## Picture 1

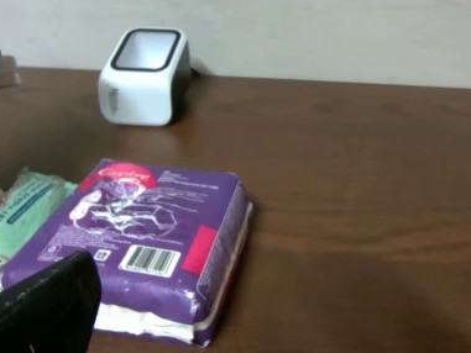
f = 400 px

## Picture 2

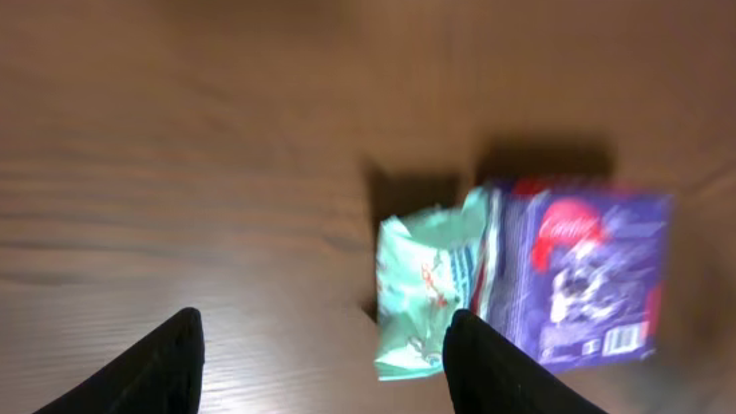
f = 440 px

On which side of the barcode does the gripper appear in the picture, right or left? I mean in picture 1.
right

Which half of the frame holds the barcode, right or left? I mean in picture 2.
right

